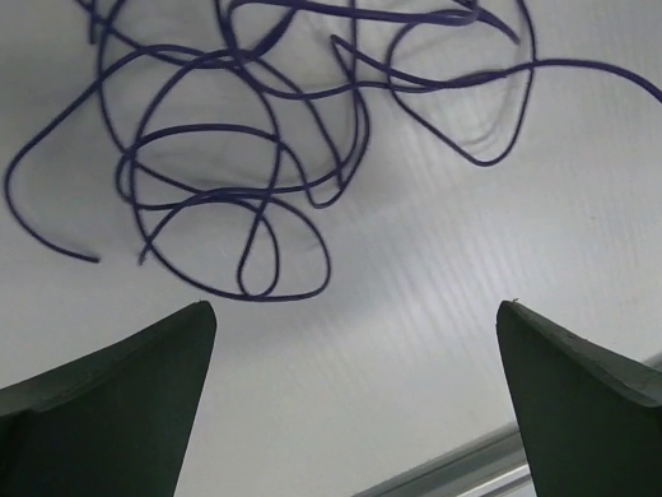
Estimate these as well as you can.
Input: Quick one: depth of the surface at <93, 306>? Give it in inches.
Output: 7.4 inches or so.
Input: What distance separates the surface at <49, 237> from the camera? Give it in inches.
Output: 6.8 inches or so.
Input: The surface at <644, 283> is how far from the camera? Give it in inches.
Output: 9.0 inches.
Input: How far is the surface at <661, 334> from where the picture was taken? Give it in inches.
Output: Estimated at 9.8 inches.
